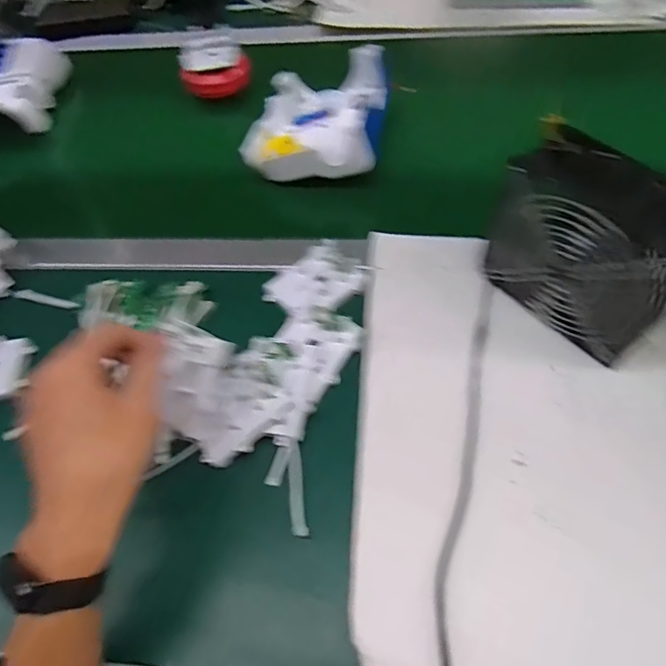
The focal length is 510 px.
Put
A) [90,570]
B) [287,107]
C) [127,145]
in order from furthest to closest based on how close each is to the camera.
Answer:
[127,145], [287,107], [90,570]

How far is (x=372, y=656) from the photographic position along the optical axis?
329mm

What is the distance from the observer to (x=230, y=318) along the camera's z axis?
0.495 metres

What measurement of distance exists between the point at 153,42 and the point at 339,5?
0.297m

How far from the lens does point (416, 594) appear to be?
1.144 feet

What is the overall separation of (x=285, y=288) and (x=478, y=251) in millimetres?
187

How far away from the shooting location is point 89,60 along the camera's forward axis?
760mm

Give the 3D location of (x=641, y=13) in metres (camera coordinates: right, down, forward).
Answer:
(0.423, -0.437, 0.696)

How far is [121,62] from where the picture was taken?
790 millimetres

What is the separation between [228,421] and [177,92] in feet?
2.250

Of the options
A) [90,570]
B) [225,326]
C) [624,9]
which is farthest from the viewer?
[624,9]

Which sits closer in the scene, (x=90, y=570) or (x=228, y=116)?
(x=90, y=570)

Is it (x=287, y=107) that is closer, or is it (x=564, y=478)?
(x=564, y=478)

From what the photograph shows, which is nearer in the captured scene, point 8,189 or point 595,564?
point 595,564

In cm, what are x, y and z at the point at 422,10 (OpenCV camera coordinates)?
(13.9, -50.0, 79.0)

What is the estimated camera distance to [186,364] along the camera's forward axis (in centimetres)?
38.9

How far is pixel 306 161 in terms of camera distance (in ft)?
1.811

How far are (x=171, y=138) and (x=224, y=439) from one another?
684mm

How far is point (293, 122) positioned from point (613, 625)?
59.1cm

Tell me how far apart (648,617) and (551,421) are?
146 millimetres

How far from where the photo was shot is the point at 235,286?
0.505 m

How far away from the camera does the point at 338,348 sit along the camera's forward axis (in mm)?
448

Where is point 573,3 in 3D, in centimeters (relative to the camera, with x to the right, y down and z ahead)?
(34.3, -46.9, 72.5)
